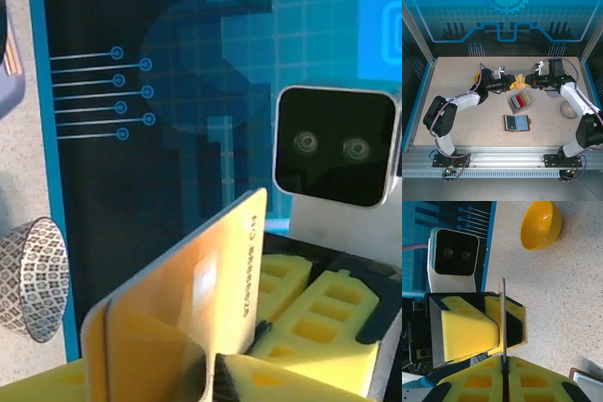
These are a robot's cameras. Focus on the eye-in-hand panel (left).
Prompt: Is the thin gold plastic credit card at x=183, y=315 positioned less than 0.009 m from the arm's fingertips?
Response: no

